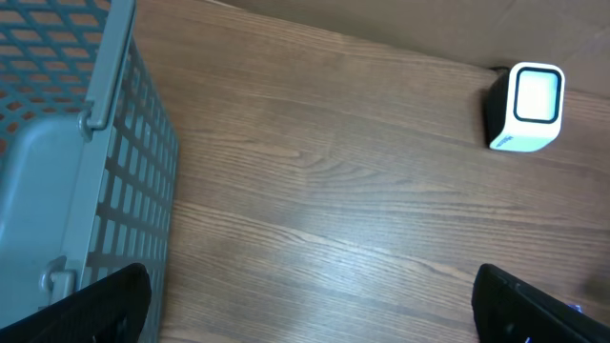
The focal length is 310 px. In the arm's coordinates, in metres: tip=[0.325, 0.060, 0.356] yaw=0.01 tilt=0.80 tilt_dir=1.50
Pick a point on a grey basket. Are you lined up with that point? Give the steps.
Grey basket: at (90, 142)
Where the gripper would land if lowered vertically: (282, 280)
Gap right in the image ≈ -0.138 m
Gap up in the image ≈ 0.086 m
Image right, in the arm's axes = (cos(yaw), sin(yaw)) = (cos(0.01), sin(0.01)) = (1.000, 0.010)
Image up, in the arm's axes = (-sin(yaw), cos(yaw)) = (-0.010, 1.000)
Move = gap right × image right + gap up × image up = -0.138 × (1.000, 0.010) + 0.086 × (-0.010, 1.000) = (-0.139, 0.085) m
Goal = tip + move = (0.325, 0.060) + (-0.139, 0.085) = (0.186, 0.145) m
Distance to move = √((-0.139)² + 0.085²) = 0.163 m
Lined up (within 0.02 m)? 0.163 ≥ 0.02, so no
